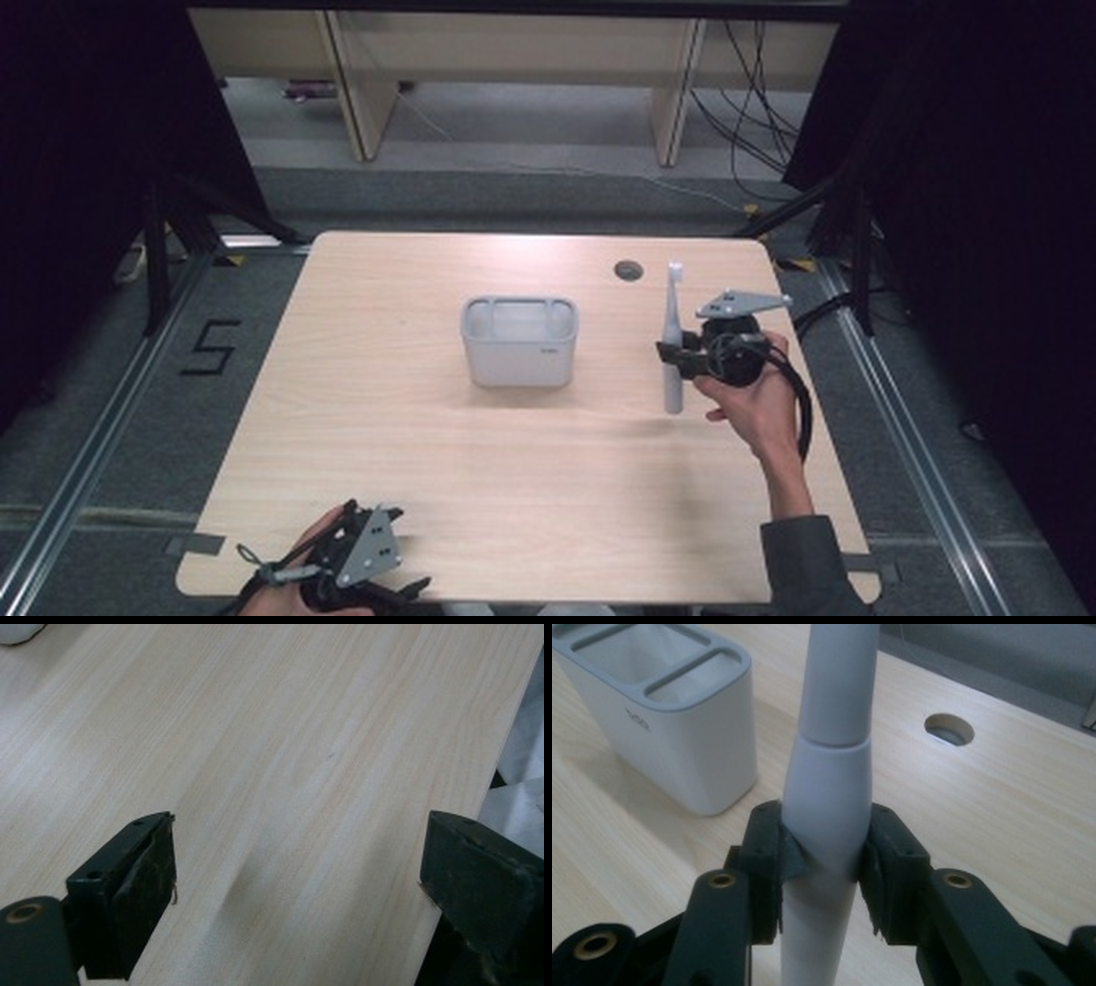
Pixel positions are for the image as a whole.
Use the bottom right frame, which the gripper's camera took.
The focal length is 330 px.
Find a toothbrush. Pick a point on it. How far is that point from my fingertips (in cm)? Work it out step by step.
Where the fingertips would meet: at (814, 824), depth ≈ 11.2 cm
Toothbrush: at (831, 775), depth ≈ 7.7 cm
Ahead = object depth - fingertip depth = 7.7 - 11.2 = -3.5 cm
Right of the fingertips ≈ 0.1 cm
Down from the fingertips ≈ -1.3 cm
Distance = sqrt(ahead^2 + right^2 + down^2) = sqrt((-3.5)^2 + 0.1^2 + (-1.3)^2) = 3.7 cm
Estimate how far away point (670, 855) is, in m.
0.25
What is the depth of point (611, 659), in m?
0.24
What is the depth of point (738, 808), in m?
0.28
